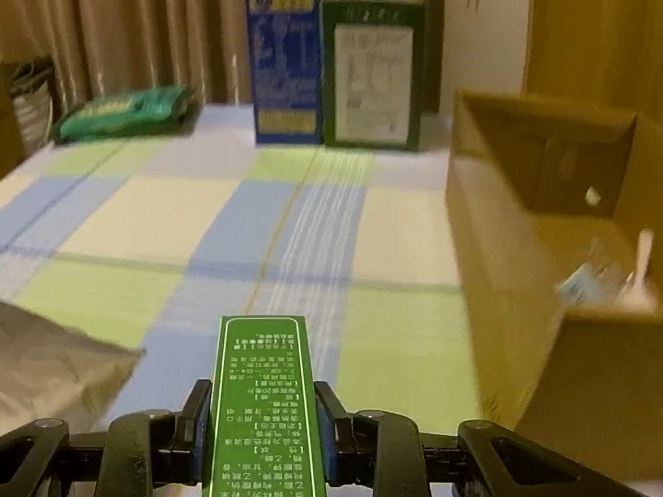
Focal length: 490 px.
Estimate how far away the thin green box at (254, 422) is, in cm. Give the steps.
Actual size ≈ 2.5 cm
Edges: (211, 422), (318, 422)
Apparent size = 318 - 211 = 107 px
Distance from the camera = focal length · actual size / apparent size = 490 · 2.5 / 107 = 11.4 cm
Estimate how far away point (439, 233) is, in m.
0.445
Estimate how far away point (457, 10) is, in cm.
107.5
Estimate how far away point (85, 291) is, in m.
0.409
